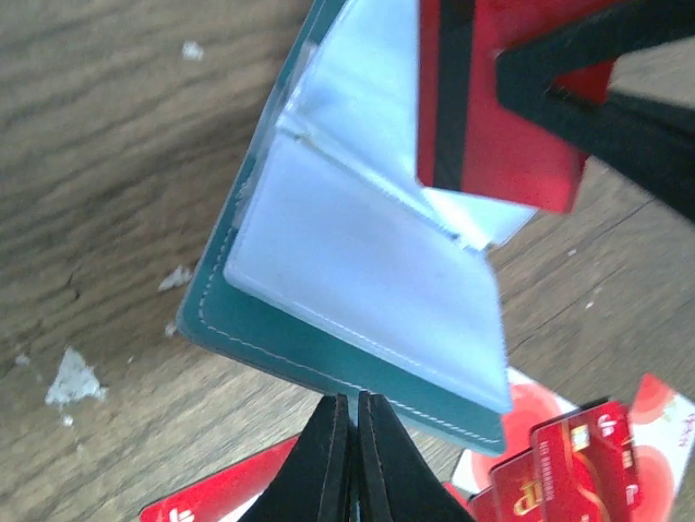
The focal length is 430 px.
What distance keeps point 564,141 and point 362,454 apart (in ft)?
0.312

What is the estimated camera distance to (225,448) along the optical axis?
0.144 metres

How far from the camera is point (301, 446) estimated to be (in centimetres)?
6.9

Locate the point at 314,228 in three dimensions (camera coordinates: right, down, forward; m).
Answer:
(-0.009, -0.009, 0.114)

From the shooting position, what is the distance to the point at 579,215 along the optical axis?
0.202 meters

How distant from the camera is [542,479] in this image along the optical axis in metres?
0.189

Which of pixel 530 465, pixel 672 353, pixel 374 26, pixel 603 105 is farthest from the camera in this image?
pixel 672 353

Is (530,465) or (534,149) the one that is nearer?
(534,149)

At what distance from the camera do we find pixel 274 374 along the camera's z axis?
9.8 centimetres

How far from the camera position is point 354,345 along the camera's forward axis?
11.0 centimetres

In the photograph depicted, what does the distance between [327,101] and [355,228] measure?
0.044 metres

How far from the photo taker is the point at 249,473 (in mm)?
146

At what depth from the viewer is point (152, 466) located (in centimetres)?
13.6

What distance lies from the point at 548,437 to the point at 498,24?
0.560ft

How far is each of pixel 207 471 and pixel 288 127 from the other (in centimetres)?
11.6

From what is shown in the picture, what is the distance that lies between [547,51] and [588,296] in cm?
13.9

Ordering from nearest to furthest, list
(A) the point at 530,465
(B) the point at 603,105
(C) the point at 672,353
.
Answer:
(B) the point at 603,105 < (A) the point at 530,465 < (C) the point at 672,353

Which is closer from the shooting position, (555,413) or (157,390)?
(157,390)

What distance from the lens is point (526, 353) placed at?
190 mm

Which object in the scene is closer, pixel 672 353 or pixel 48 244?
pixel 48 244

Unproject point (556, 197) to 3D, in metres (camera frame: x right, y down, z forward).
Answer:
(0.066, -0.020, 0.133)

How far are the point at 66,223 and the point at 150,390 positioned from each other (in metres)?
0.058

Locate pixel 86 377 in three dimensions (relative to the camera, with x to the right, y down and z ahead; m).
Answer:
(-0.080, 0.036, 0.130)
